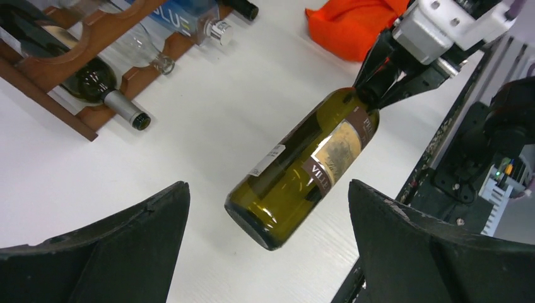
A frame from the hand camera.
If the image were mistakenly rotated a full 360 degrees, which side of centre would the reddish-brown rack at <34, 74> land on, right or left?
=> left
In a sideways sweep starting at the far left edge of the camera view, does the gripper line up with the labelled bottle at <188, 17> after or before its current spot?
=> before
